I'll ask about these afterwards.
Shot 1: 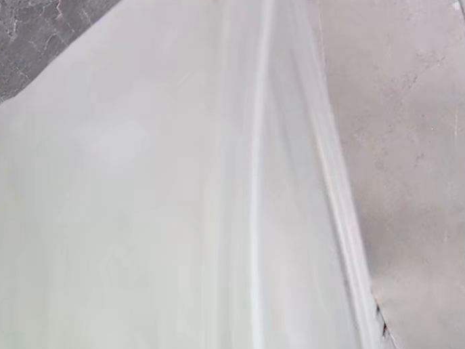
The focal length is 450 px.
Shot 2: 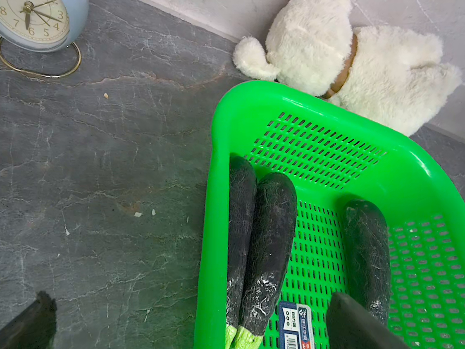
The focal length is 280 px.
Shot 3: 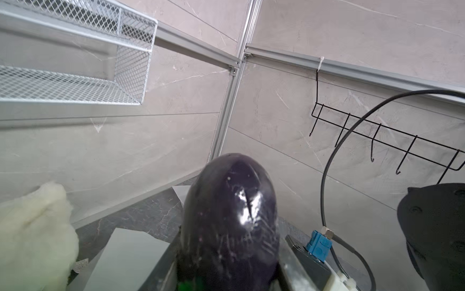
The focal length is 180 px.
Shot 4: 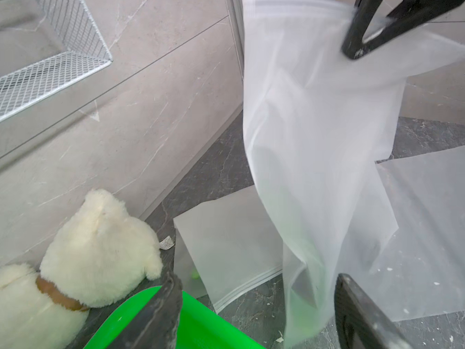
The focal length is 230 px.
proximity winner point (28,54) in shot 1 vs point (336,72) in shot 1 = Point (28,54) in shot 1.
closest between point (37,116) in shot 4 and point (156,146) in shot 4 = Point (37,116) in shot 4.
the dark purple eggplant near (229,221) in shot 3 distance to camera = 6.3 cm.
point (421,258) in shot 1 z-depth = 66.6 cm.
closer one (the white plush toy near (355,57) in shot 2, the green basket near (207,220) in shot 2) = The green basket.
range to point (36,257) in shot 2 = 19.2 cm.
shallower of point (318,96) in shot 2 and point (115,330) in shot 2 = Point (115,330) in shot 2.
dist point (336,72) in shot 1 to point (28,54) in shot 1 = 41.5 cm.
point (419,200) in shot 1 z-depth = 63.6 cm.
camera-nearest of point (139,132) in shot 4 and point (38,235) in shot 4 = Point (38,235) in shot 4.
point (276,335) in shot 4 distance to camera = 31.6 cm.
